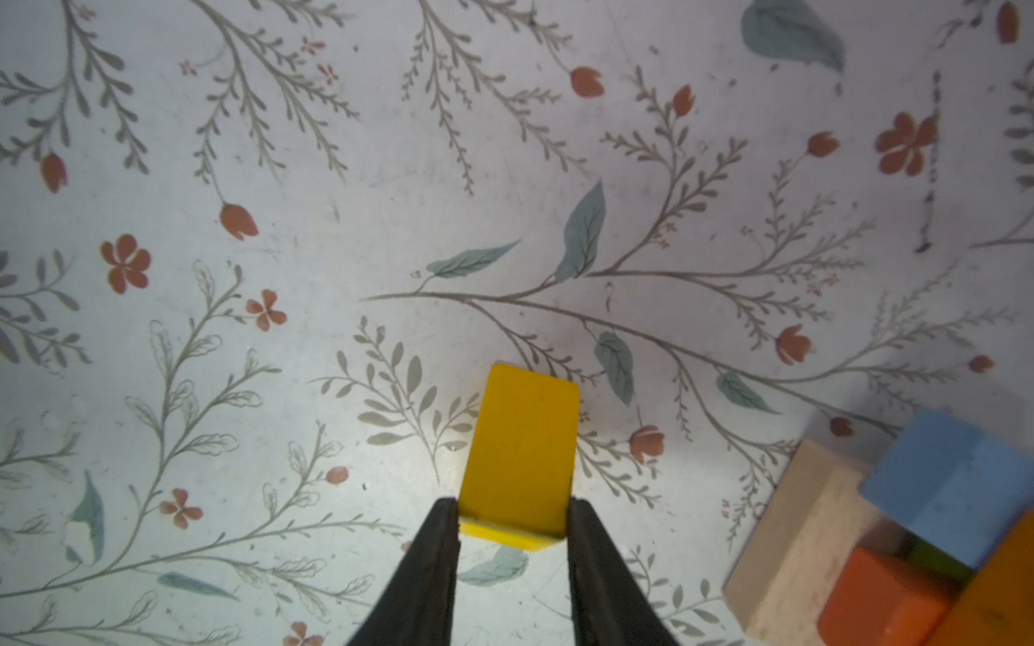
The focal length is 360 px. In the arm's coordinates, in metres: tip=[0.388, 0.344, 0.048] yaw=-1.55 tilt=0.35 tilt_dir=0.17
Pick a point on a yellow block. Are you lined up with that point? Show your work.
Yellow block: pixel (523, 442)
Where the gripper would land: (510, 520)
Error right in the picture ≈ 0.003 m
Error up in the picture ≈ 0.016 m
Picture right, in the arm's axes = (cos(yaw), sin(yaw)) = (cos(-1.55), sin(-1.55)) = (0.021, -1.000)
Picture up, in the arm's axes = (-sin(yaw), cos(yaw)) = (1.000, 0.021)
Move = error right * picture right + error up * picture up = 0.003 * (0.021, -1.000) + 0.016 * (1.000, 0.021) = (0.016, -0.003) m
Target = tip + move = (0.388, 0.344) + (0.016, -0.003) = (0.404, 0.341) m
Distance to move = sqrt(0.016^2 + (-0.003)^2) = 0.016 m
Lined up (within 0.02 m)? 0.016 < 0.02, so yes
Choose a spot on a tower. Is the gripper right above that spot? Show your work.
Tower: pixel (906, 520)
Where the gripper would land: (510, 520)
Error right in the picture ≈ 0.101 m
Error up in the picture ≈ 0.002 m
Picture right, in the arm's axes = (cos(yaw), sin(yaw)) = (cos(-1.55), sin(-1.55)) = (0.021, -1.000)
Picture up, in the arm's axes = (-sin(yaw), cos(yaw)) = (1.000, 0.021)
Move = error right * picture right + error up * picture up = 0.101 * (0.021, -1.000) + 0.002 * (1.000, 0.021) = (0.004, -0.101) m
Target = tip + move = (0.388, 0.344) + (0.004, -0.101) = (0.392, 0.243) m
Distance to move = sqrt(0.004^2 + (-0.101)^2) = 0.101 m
Lined up (within 0.02 m)? 0.101 >= 0.02, so no
